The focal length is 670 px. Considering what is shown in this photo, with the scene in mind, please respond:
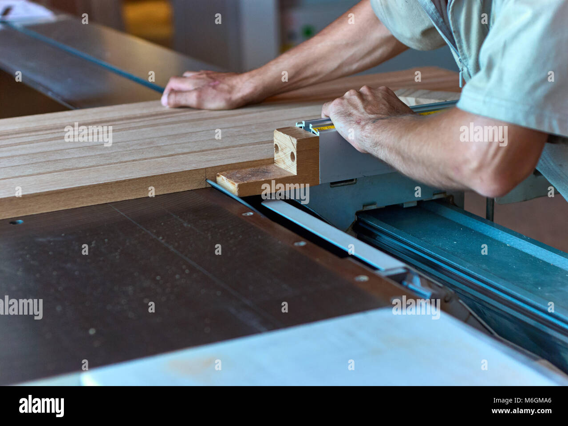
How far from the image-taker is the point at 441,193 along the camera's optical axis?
126 cm

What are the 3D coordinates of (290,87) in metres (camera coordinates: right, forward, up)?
(0.01, 1.52, 0.28)

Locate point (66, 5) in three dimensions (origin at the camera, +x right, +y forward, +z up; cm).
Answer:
(-161, 500, 154)

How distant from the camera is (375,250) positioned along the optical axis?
2.87 ft

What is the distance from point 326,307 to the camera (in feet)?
2.36

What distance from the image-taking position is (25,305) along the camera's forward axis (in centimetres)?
75

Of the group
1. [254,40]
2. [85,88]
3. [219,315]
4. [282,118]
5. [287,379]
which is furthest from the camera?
[254,40]

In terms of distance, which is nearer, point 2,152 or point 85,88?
point 2,152

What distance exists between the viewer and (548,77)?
2.63 ft

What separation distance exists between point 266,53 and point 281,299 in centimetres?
415

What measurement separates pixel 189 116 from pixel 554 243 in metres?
2.10

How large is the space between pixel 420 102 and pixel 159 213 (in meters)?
0.64

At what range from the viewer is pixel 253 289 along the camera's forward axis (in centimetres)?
77

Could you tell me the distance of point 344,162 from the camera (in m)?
1.14

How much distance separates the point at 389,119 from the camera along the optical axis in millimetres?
1054

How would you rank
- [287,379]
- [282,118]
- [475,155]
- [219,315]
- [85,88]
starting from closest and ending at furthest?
[287,379] → [219,315] → [475,155] → [282,118] → [85,88]

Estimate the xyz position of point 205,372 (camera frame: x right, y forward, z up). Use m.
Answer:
(-0.07, 0.61, -0.15)

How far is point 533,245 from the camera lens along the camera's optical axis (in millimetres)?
1076

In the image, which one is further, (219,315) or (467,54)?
(467,54)

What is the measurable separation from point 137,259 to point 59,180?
276mm

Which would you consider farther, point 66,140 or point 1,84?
point 1,84

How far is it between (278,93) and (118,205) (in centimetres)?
60

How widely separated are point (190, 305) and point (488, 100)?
1.43 ft
